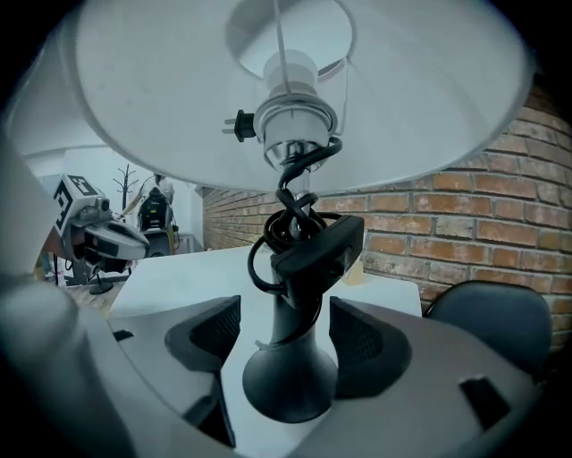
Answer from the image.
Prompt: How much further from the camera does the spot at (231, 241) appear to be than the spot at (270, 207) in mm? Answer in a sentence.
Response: The spot at (231, 241) is more remote from the camera than the spot at (270, 207) by 387 millimeters.

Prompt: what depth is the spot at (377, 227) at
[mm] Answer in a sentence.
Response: The picture puts the spot at (377, 227) at a depth of 353 millimeters.

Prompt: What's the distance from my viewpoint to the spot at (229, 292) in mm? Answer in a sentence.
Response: The camera is separated from the spot at (229, 292) by 286 millimeters.

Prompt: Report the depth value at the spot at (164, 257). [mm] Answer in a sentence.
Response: The z-distance from the camera to the spot at (164, 257) is 477 millimeters.

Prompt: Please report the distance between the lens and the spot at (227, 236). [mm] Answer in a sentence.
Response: Looking through the camera, the spot at (227, 236) is about 1158 millimeters away.

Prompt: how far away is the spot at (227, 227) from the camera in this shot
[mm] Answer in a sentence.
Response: Along the camera's viewing axis, the spot at (227, 227) is 1153 millimeters out.

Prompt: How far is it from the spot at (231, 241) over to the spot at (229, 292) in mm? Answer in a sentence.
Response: Going straight from the spot at (231, 241) to the spot at (229, 292) covers 870 millimeters.

